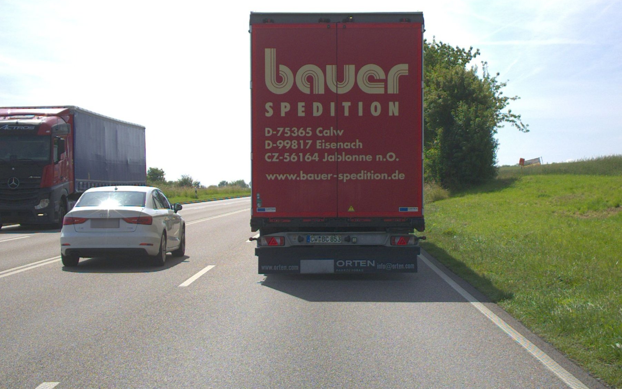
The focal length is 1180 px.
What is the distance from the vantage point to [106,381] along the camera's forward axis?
897cm

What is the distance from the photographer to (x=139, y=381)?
29.3 feet

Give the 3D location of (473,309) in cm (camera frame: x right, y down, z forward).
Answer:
(189, 132, 1373)

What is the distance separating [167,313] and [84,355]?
3.13 m

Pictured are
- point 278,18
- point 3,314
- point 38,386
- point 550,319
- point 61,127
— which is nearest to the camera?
point 38,386

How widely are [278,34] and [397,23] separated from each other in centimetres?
171

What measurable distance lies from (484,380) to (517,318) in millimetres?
4061

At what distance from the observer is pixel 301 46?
16.9 metres

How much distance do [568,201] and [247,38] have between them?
36675 millimetres

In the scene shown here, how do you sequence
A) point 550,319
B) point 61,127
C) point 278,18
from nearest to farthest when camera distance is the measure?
point 550,319, point 278,18, point 61,127

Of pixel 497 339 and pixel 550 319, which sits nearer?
pixel 497 339

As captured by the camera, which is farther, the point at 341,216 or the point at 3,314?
the point at 341,216

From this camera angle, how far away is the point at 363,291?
16.4m

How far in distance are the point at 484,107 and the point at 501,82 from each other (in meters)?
16.0

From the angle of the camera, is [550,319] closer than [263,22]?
Yes

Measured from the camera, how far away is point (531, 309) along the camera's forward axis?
44.2 ft

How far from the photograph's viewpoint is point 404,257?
55.8ft

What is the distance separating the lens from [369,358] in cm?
998

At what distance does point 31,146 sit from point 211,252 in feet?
57.7

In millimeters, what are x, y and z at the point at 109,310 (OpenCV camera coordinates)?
(-2310, 1321, 13553)

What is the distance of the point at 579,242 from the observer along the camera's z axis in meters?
26.7

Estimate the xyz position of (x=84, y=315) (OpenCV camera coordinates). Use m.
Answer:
(-2.51, 1.33, 13.11)

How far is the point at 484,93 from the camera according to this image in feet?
211
